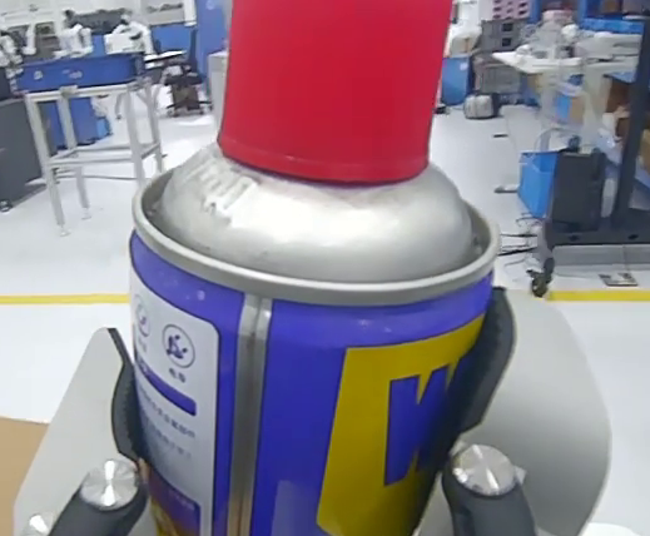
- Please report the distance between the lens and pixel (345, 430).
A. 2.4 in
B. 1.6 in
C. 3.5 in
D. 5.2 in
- C. 3.5 in
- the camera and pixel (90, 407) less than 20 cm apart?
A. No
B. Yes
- B. Yes
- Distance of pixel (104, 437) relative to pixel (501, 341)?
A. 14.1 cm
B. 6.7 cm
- B. 6.7 cm
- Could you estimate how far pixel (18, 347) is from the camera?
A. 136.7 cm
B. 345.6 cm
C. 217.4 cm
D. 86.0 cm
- C. 217.4 cm
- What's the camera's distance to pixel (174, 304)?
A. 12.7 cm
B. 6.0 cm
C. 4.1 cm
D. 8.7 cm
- D. 8.7 cm
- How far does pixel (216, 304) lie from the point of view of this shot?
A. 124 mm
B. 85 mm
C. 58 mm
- B. 85 mm
